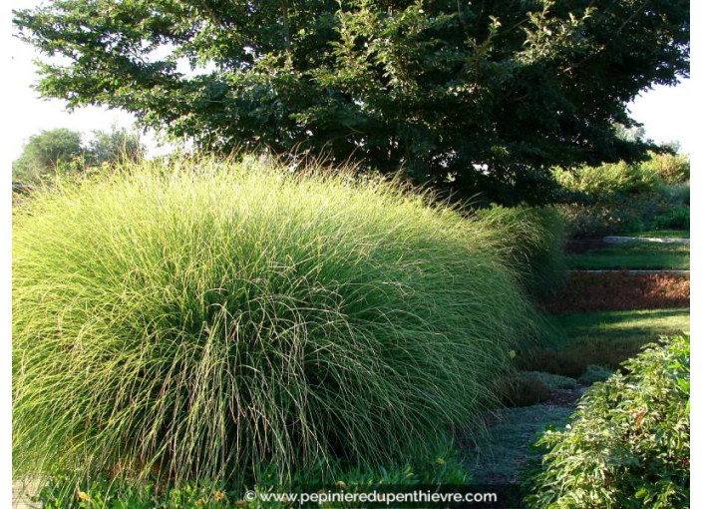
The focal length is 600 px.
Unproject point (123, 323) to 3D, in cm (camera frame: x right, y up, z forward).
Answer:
(-114, -35, 299)

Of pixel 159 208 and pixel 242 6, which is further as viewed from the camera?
pixel 242 6

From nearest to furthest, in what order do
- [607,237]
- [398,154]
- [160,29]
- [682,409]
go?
[682,409] → [398,154] → [160,29] → [607,237]

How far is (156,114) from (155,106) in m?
0.44

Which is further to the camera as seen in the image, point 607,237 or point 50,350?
point 607,237

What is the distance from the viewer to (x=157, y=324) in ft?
9.52

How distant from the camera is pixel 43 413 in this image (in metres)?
2.81

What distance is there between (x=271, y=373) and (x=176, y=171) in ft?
5.88

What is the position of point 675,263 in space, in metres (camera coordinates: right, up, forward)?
(6.92, -0.20, 12.72)

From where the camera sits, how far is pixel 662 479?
7.73 ft

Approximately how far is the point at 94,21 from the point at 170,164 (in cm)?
483

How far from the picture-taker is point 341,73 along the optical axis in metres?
6.73

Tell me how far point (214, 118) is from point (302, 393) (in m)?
5.25

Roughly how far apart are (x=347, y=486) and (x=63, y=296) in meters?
1.69

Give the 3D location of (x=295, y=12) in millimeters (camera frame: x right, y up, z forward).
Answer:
(-822, 3594, 8867)

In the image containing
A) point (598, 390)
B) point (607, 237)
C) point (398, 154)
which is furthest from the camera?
point (607, 237)

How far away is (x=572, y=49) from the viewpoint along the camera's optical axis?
265 inches

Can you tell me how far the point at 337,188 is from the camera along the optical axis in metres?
4.79

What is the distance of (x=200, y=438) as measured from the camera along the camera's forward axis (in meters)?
2.67

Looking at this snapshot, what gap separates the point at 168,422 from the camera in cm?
287

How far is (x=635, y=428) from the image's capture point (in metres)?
2.48

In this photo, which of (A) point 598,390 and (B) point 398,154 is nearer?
(A) point 598,390

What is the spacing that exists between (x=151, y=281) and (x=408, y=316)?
4.62 feet
